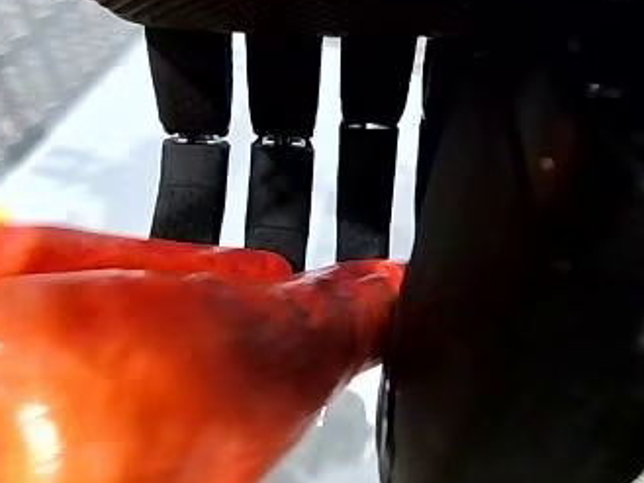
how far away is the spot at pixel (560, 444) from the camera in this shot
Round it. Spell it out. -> seven centimetres
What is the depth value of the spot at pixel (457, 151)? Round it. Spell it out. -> six centimetres
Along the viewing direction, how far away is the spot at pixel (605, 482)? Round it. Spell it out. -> seven centimetres
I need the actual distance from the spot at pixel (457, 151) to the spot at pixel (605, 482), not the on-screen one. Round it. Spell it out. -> four centimetres
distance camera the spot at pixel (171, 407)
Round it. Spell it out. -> six centimetres
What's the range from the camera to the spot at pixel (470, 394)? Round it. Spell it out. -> seven centimetres
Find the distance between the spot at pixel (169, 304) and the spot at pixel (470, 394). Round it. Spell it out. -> four centimetres
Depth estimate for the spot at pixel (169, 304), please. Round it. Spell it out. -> seven centimetres
